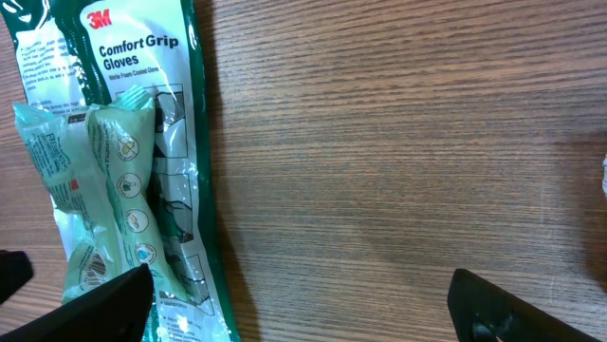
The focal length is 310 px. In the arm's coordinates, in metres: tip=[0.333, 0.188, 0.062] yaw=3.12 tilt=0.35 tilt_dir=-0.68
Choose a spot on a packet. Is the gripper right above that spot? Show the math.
Packet: pixel (98, 47)
Going straight down, the gripper lands at: (339, 208)
Offset right in the image ≈ -0.133 m
Offset up in the image ≈ 0.084 m
Image right, in the arm's axes = (cos(yaw), sin(yaw)) = (cos(3.12), sin(3.12)) = (-1.000, 0.022)
Image up, in the arm's axes = (-sin(yaw), cos(yaw)) = (-0.022, -1.000)
Move = offset right * image right + offset up * image up = -0.133 * (-1.000, 0.022) + 0.084 * (-0.022, -1.000) = (0.131, -0.087) m
Target = tip + move = (0.333, 0.188) + (0.131, -0.087) = (0.464, 0.101) m
Length of the move = sqrt(0.131^2 + (-0.087)^2) = 0.157 m
Lined up (within 0.02 m)? 0.157 >= 0.02, so no
